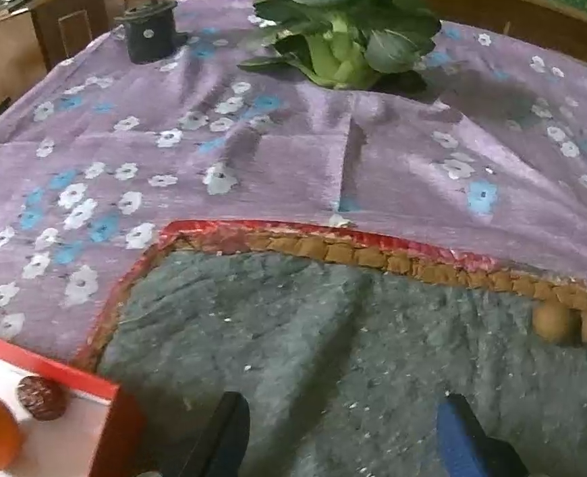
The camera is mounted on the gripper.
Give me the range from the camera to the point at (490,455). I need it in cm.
7.6cm
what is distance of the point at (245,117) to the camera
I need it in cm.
32.6cm
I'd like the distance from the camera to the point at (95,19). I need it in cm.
119.1cm
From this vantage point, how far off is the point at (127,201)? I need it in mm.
261mm
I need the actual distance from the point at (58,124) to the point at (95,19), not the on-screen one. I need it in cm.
117.6cm
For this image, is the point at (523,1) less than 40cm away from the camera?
Nope
